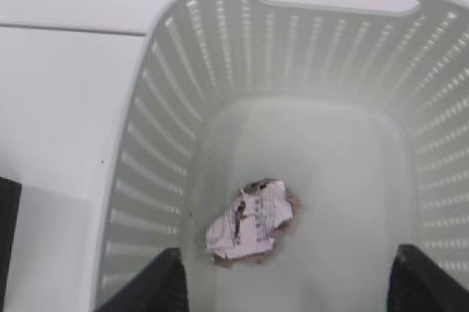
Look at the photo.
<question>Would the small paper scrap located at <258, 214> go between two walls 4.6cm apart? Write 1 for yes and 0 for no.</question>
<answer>1</answer>
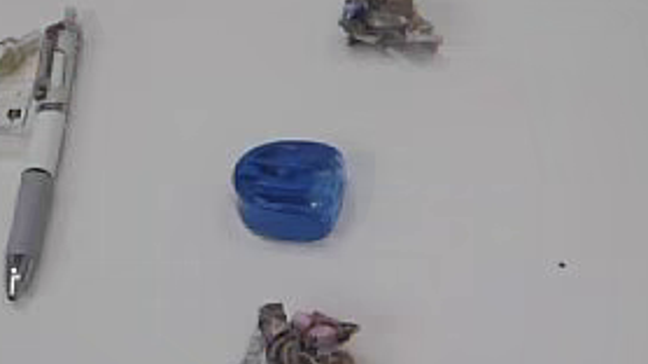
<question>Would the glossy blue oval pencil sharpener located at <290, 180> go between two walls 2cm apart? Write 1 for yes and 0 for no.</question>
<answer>0</answer>
